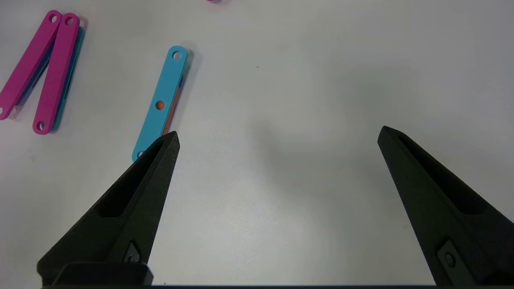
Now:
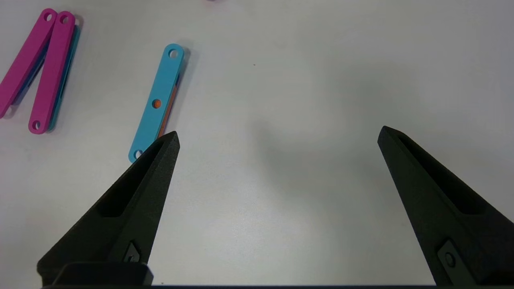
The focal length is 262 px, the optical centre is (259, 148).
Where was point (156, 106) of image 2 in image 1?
[159, 107]
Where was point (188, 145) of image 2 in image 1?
[189, 145]
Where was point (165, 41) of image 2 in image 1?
[168, 44]
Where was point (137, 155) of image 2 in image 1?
[139, 156]
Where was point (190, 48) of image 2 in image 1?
[193, 50]
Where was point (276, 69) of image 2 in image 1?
[279, 71]
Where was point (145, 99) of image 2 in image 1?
[149, 100]
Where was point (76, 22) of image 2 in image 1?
[81, 24]
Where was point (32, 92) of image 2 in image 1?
[36, 93]
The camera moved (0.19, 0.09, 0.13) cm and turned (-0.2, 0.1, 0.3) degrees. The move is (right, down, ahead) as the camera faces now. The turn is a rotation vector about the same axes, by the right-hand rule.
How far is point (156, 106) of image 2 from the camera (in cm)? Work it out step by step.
In image 1: (159, 107)
Lens distortion: small
Corrected for the turn = (159, 107) rotated by (0.2, -0.1, -0.3) degrees = (158, 107)
Disparity in x = 158 − 156 = 2 px, too small to triangulate
Estimated depth ≈ 24.7 cm
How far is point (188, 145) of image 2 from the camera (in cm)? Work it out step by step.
In image 1: (189, 145)
Lens distortion: small
Corrected for the turn = (189, 145) rotated by (0.2, -0.1, -0.3) degrees = (188, 144)
Disparity in y = 144 − 145 = -1 px, too small to triangulate
Estimated depth ≈ 24.6 cm
